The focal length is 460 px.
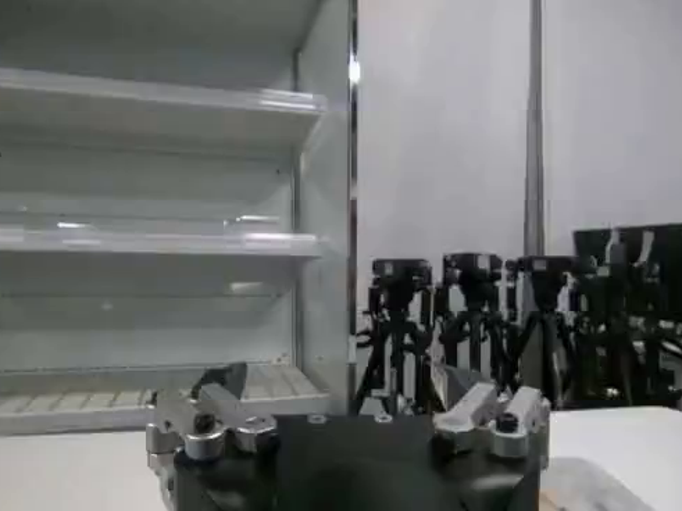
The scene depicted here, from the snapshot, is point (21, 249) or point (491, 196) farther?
point (491, 196)

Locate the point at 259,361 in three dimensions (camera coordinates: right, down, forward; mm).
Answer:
(-252, 325, 1385)

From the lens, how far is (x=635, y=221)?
221.0 cm

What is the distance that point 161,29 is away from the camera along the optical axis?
137.6 centimetres

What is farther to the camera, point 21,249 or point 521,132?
point 521,132

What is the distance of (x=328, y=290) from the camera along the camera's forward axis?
1.110 meters

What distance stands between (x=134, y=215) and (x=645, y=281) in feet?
5.225

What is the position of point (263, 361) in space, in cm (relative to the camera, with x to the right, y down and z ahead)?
(-23.9, 32.6, 138.9)

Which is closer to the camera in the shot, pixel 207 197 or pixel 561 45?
pixel 207 197

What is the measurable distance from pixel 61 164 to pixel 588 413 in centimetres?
141.9

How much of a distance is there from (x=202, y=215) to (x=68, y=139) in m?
0.433

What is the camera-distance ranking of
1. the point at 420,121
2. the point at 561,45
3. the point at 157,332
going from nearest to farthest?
1. the point at 157,332
2. the point at 420,121
3. the point at 561,45

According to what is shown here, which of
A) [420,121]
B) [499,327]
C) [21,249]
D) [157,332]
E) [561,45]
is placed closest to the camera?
[21,249]

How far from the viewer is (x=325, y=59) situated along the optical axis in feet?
3.975

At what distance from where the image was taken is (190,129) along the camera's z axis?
1.274 meters

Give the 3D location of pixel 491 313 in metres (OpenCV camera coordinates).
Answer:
(0.456, 0.177, 1.426)

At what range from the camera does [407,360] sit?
4.176 feet

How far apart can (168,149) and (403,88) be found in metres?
0.990

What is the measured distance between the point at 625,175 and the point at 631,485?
2.057 meters

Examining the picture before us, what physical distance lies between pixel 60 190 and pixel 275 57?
2.633 feet

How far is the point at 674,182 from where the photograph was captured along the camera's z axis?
2.294m

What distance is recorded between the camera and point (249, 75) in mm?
1505

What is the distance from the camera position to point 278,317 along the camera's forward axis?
1.412 meters
